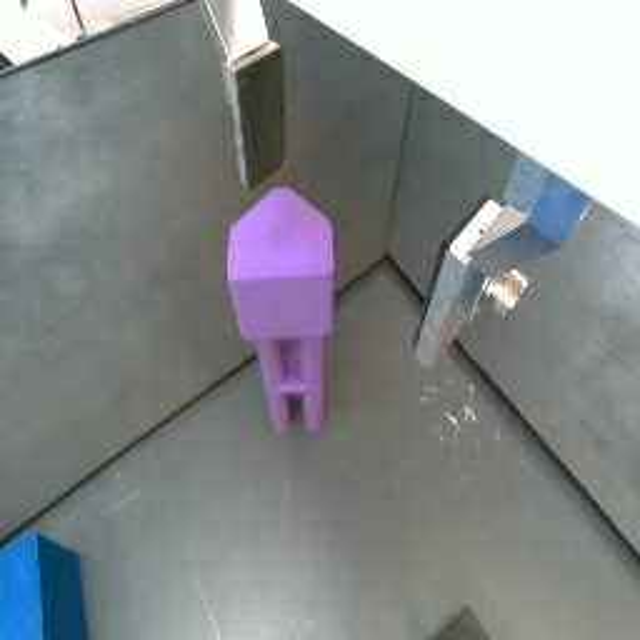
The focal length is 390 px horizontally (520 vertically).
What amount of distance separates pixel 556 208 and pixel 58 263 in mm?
300

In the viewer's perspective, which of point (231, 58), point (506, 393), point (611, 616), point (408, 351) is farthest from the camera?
point (408, 351)

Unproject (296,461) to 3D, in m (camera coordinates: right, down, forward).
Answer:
(-0.013, 0.081, 0.304)

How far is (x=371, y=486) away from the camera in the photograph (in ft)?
0.96

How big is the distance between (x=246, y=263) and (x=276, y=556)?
167 millimetres

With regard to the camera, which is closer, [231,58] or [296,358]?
[231,58]

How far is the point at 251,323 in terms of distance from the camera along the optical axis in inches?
8.33

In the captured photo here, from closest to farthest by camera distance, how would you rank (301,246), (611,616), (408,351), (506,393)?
(301,246) → (611,616) → (506,393) → (408,351)

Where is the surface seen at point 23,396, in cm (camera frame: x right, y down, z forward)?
(-20.4, 3.9, 27.4)

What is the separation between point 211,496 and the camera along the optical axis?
29.4 centimetres

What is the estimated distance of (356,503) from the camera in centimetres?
28.9

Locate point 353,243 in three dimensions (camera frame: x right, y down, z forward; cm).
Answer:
(3.9, -5.6, 36.8)

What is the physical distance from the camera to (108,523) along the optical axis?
28.7cm

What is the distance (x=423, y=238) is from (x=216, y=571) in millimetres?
270

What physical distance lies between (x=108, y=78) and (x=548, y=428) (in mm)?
375

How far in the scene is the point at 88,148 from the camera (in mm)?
276

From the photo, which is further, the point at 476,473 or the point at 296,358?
the point at 476,473

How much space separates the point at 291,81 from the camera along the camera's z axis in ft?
1.08

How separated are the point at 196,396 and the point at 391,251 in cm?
20.8

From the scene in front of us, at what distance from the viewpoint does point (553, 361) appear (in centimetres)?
29.2

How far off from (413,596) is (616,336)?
0.20 m

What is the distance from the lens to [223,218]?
31.7 cm
